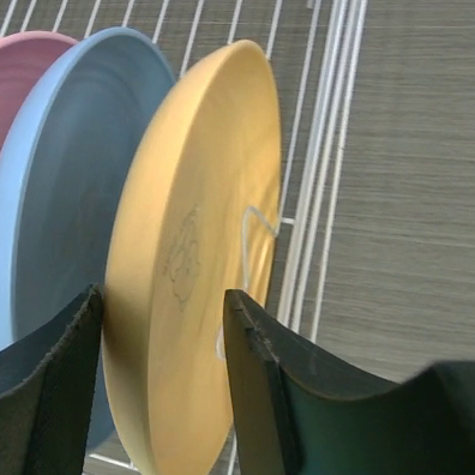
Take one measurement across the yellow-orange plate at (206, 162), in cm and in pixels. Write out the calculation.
True span ≈ 15.5 cm
Edges: (140, 470), (234, 44)
Apparent span = √((234 − 140)² + (470 − 44)²) = 436 px
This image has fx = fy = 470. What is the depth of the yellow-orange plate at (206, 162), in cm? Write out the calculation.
Depth = focal length × true span / apparent span = 470 × 15.5 / 436 = 16.7 cm
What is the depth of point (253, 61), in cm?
19.6
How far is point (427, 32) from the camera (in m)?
0.34
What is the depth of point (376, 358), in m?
0.29
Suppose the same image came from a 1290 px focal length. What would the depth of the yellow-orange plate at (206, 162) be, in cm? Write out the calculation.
Depth = focal length × true span / apparent span = 1290 × 15.5 / 436 = 45.9 cm
